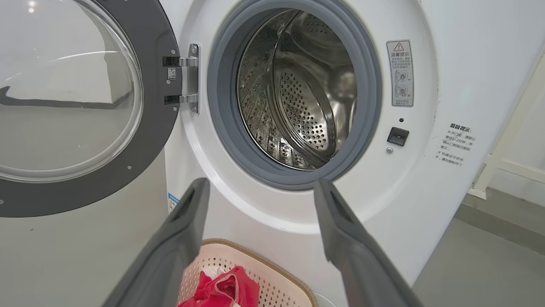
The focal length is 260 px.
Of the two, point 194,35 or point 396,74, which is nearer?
point 396,74

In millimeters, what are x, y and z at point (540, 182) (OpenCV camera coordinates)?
(1014, 109, 1026)

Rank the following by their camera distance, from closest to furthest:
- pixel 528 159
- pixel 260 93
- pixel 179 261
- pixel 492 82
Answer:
1. pixel 179 261
2. pixel 492 82
3. pixel 260 93
4. pixel 528 159

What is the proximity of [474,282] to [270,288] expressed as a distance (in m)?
0.655

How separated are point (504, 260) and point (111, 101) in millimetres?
1238

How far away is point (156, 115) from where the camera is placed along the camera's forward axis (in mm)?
517

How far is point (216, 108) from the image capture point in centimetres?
55.5

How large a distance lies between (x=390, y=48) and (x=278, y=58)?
1.791 feet

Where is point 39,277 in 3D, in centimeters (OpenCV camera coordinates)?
(-57.0, 30.3, 57.5)

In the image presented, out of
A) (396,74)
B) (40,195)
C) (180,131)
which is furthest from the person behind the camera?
(180,131)

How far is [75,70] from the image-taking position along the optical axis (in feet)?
1.274

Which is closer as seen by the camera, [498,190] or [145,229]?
[145,229]

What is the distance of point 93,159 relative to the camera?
0.463m

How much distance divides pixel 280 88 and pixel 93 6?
58.8cm

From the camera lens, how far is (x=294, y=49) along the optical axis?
32.02 inches

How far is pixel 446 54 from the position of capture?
31.0 cm

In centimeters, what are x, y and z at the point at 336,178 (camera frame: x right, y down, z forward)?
(10.4, 4.2, 44.6)

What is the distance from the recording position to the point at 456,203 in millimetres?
345

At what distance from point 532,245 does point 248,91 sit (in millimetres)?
1143

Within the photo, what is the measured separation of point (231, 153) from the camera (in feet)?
1.857

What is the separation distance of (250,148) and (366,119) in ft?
0.933

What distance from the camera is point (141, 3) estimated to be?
1.419ft
